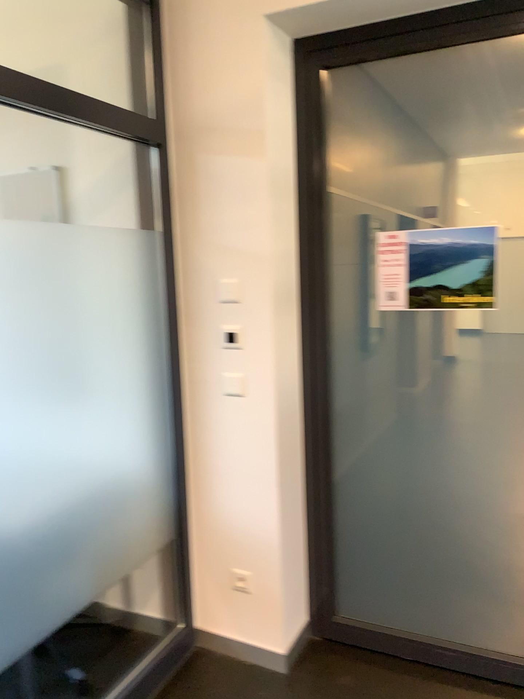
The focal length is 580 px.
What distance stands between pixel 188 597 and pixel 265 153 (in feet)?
6.00

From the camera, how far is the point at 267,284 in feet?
7.07

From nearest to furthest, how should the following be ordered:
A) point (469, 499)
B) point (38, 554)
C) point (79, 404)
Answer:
1. point (38, 554)
2. point (79, 404)
3. point (469, 499)

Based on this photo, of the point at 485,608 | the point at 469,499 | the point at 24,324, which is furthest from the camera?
the point at 469,499

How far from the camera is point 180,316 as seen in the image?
7.46 ft

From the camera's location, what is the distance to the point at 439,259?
2.11 m

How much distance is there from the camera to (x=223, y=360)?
2209mm

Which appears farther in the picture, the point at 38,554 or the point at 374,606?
the point at 374,606

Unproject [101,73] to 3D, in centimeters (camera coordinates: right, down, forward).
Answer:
(-62, -104, 226)

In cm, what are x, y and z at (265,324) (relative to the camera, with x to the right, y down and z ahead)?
(1, -6, 215)

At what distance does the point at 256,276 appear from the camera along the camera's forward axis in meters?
2.12

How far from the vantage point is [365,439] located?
4969 millimetres

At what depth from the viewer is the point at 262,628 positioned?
230cm

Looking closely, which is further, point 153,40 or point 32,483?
point 153,40

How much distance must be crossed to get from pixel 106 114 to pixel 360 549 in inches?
100

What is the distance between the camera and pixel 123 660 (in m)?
2.21

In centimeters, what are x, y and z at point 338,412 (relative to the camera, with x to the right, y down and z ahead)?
(61, 55, 455)

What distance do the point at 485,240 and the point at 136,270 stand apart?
1.28 m

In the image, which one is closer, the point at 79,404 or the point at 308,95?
the point at 79,404

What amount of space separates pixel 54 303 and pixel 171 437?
814 millimetres

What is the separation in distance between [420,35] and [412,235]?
2.23 ft

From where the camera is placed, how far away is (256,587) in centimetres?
228

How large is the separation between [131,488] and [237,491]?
413 millimetres
